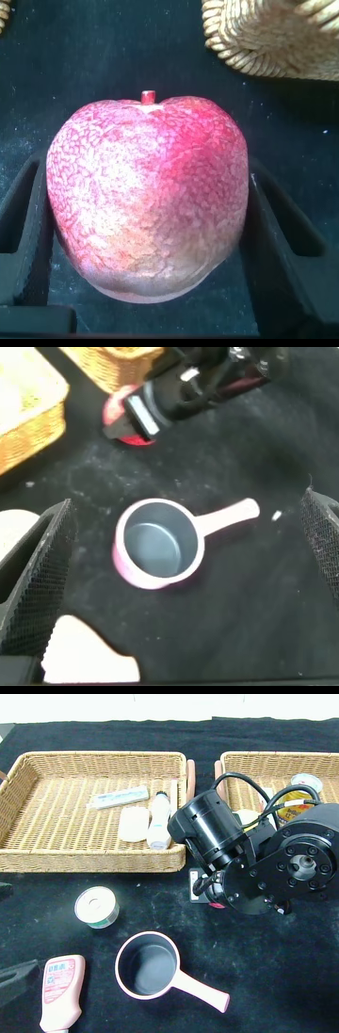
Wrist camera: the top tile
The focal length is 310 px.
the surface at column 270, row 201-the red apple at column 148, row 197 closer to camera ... the red apple at column 148, row 197
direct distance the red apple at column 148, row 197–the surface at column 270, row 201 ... 4.9 centimetres
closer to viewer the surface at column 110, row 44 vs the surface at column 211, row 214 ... the surface at column 211, row 214
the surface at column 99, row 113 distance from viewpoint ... 9.2 centimetres
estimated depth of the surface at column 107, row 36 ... 12.3 centimetres
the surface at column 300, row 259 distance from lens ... 8.6 centimetres
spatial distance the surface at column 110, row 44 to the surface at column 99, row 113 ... 4.7 centimetres
